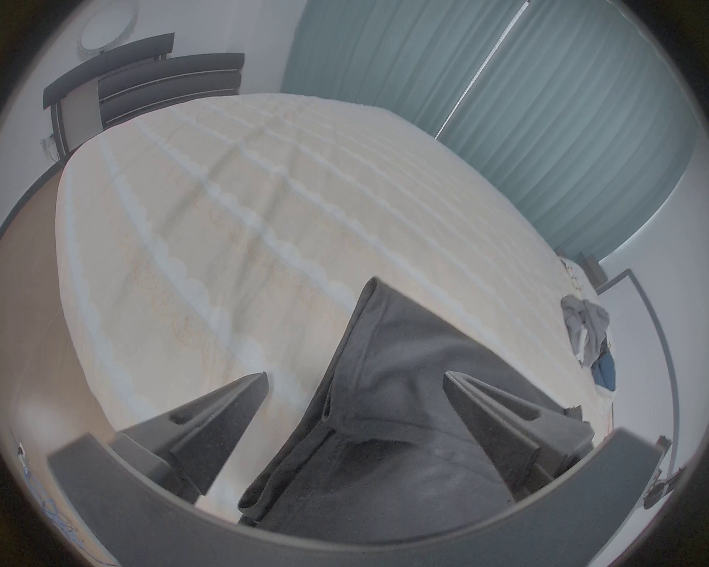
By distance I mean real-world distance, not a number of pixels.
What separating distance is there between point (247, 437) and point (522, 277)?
50.6cm

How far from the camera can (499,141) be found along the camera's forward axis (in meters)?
0.921

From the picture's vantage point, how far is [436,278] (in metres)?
0.208

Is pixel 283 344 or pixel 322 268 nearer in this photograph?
pixel 283 344

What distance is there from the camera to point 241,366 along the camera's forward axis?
0.327 ft

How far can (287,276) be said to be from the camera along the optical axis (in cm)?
14.3

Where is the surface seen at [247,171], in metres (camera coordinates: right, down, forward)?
(-0.117, -0.124, 0.179)

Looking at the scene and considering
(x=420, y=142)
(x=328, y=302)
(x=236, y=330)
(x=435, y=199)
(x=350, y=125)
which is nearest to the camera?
(x=236, y=330)

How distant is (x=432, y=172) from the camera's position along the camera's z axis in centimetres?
41.7

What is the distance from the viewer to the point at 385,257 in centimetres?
19.4

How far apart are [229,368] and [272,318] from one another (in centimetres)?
4.2

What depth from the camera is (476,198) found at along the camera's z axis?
0.481 m

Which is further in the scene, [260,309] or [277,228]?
[277,228]

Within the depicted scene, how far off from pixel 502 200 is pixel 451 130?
0.757 meters

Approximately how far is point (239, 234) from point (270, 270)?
4.2 cm

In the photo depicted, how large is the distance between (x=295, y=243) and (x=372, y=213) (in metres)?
0.108

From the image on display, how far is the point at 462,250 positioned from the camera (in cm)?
26.7

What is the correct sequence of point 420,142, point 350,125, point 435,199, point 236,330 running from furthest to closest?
point 420,142, point 350,125, point 435,199, point 236,330

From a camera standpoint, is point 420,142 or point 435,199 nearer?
point 435,199

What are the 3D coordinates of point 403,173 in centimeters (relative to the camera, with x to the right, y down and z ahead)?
(9.7, -21.1, 33.2)

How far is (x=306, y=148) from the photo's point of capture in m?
0.250

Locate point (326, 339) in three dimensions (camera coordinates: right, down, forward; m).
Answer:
(-0.019, 0.039, 0.131)

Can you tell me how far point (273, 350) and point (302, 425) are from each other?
0.161 feet
